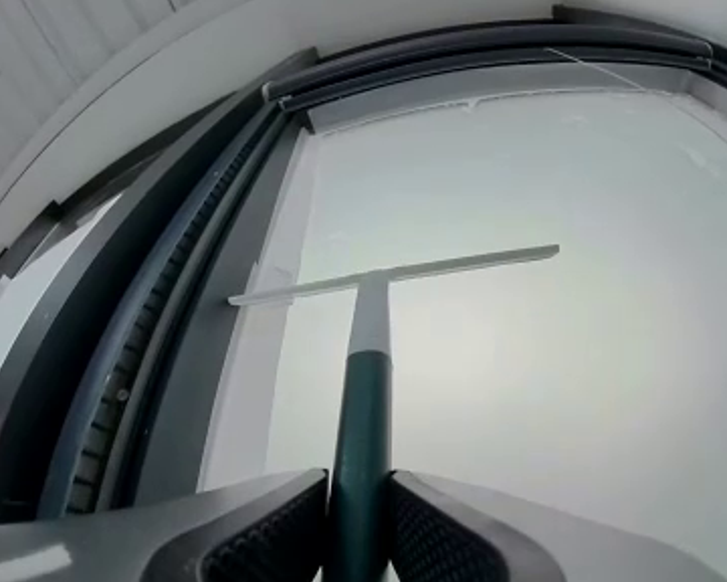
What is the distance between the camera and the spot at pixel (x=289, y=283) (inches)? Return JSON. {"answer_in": 10.2}
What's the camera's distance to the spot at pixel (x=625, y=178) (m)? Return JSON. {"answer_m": 0.248}
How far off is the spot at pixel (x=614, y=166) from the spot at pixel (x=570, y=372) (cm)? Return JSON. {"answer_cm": 26.2}
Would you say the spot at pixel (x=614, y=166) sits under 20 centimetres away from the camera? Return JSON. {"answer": false}
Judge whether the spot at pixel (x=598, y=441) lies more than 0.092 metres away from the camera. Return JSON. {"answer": true}
